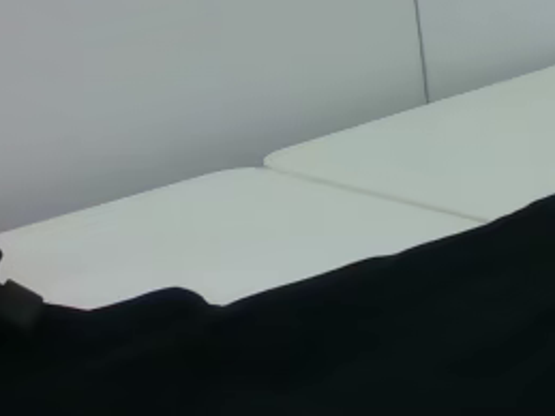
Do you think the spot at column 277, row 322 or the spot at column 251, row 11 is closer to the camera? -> spot at column 277, row 322
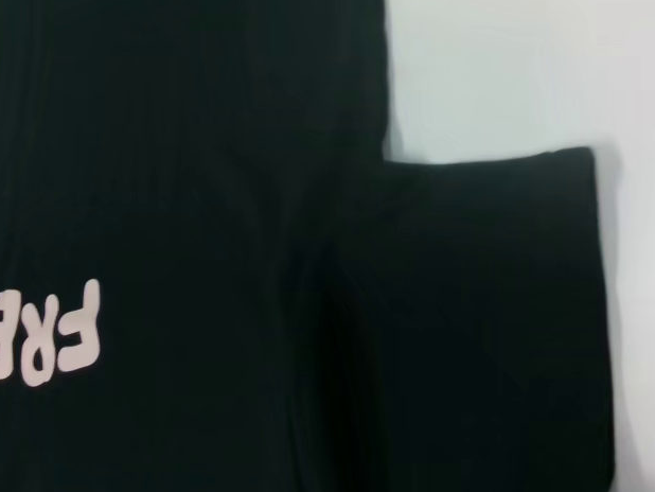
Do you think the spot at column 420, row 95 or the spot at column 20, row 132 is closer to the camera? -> spot at column 420, row 95
